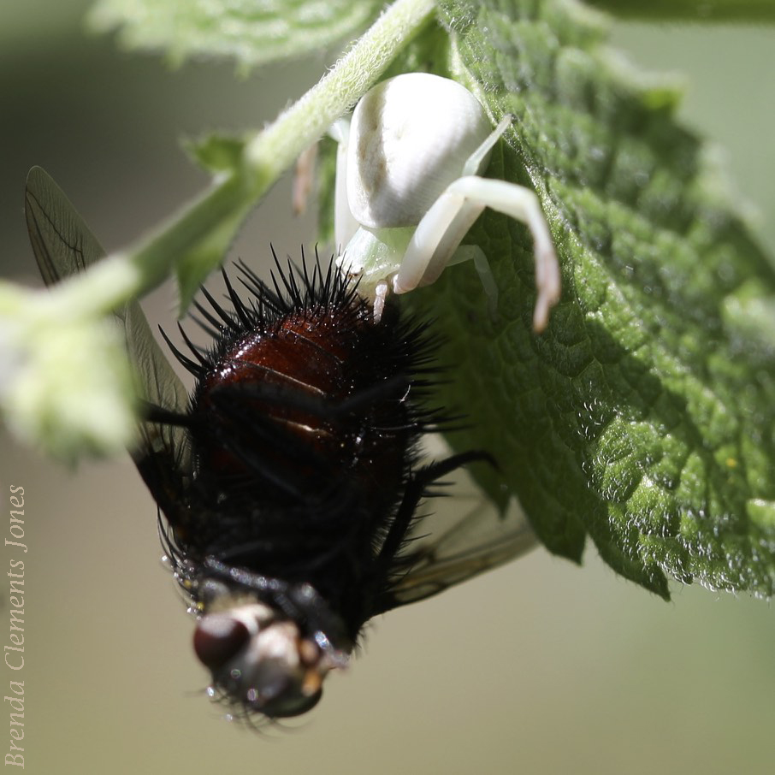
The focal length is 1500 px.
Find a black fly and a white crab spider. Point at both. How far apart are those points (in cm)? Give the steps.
Black fly: pixel (286, 467), depth: about 4.2 cm
White crab spider: pixel (426, 191), depth: about 4.3 cm
Gap in the image plane: about 0.9 cm
Depth gap = 4.3 - 4.2 = 0.1 cm
Distance = sqrt(gap in the image plane^2 + depth gap^2) = sqrt(0.9^2 + 0.1^2) = 0.9 cm
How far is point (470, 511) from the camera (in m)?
0.05
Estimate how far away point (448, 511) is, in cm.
5.1
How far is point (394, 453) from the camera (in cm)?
4.4
